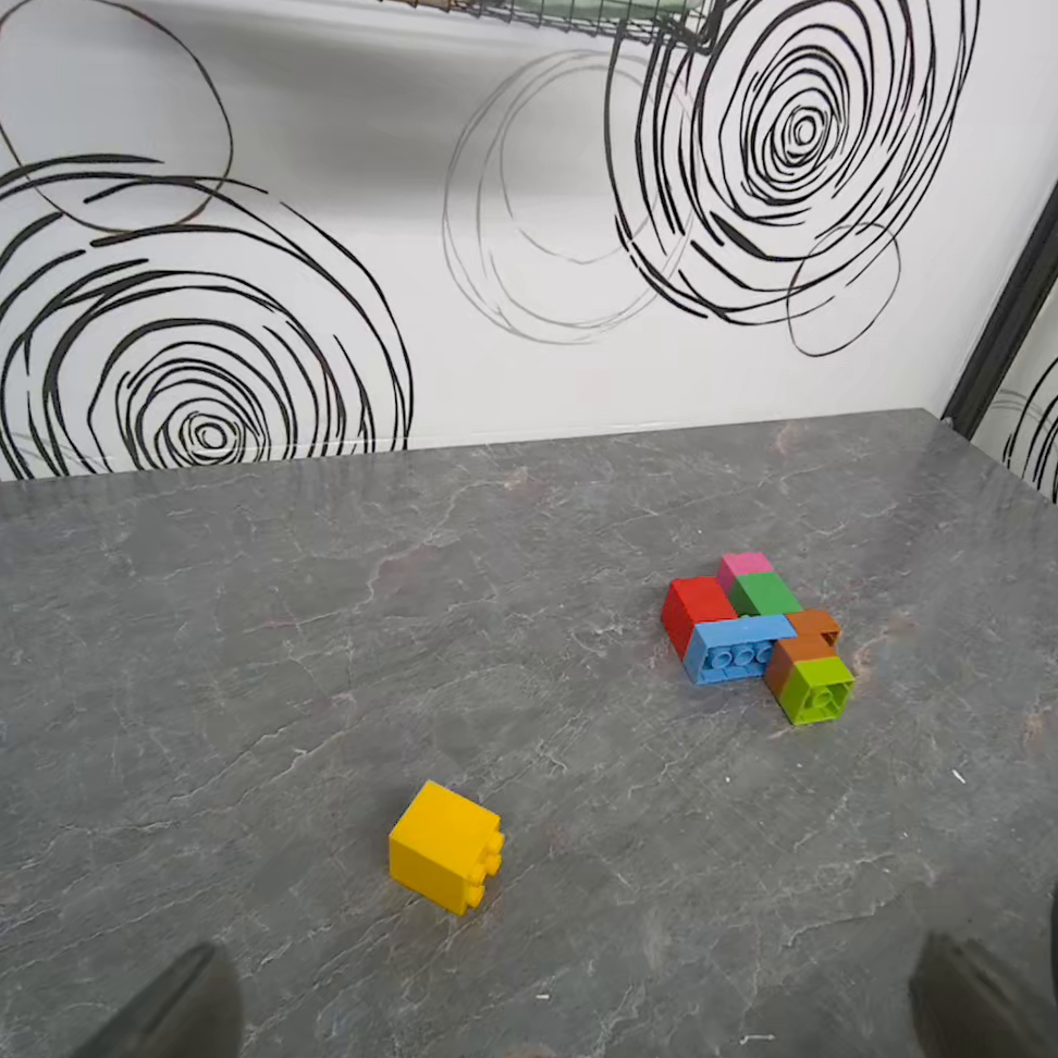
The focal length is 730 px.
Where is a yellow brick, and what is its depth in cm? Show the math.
Location: (441, 844)
Edges: (399, 821), (493, 874)
Size in the image = √((493 - 399)² + (874 - 821)²) = 108 px
Physical size ≈ 4.6 cm
Distance from the camera = focal length · physical size / size in the image = 730 · 4.6 / 108 = 31.1 cm
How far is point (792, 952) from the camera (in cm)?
33.8
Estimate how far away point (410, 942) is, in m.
0.316
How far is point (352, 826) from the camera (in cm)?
35.2
